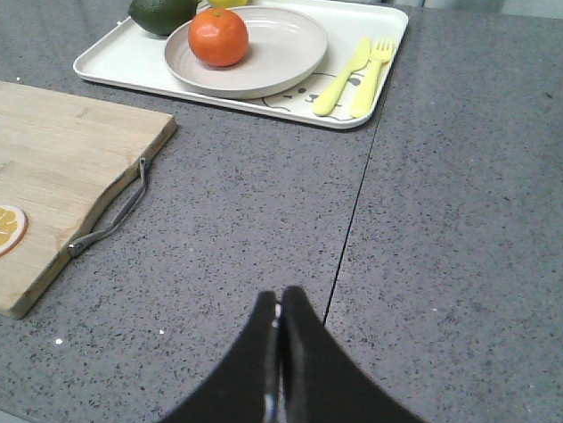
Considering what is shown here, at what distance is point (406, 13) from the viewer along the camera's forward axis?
63.2cm

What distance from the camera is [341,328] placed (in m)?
0.315

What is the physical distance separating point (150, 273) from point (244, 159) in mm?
149

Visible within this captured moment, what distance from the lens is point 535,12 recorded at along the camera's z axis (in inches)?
24.46

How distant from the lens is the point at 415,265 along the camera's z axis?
34.7 cm

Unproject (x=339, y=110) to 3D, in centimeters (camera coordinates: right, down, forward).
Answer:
(6.4, -11.1, 47.9)

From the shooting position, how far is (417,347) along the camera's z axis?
30.4 centimetres

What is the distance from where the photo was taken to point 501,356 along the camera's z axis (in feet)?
0.976

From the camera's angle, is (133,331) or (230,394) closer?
(230,394)

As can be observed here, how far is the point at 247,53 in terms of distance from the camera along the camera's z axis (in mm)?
571

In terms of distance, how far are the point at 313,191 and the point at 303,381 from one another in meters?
0.335

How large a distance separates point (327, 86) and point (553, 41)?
0.307 m

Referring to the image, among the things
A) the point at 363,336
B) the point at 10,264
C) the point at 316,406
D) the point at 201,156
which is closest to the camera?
the point at 316,406

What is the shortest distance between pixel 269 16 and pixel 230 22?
0.389 ft

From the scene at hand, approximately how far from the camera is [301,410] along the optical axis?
66 millimetres

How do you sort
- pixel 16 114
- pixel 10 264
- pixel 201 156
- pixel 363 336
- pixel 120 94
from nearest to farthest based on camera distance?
pixel 363 336 < pixel 10 264 < pixel 201 156 < pixel 16 114 < pixel 120 94

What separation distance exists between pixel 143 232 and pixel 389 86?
0.324m

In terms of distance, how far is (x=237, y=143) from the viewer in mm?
455

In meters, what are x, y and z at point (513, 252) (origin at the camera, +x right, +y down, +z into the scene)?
(0.183, 0.033, 0.352)

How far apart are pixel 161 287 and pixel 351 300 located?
0.146 m

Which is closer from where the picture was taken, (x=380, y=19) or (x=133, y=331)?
(x=133, y=331)

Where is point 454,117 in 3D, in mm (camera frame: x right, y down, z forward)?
(184, -100, 469)

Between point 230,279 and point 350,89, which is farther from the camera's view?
point 350,89
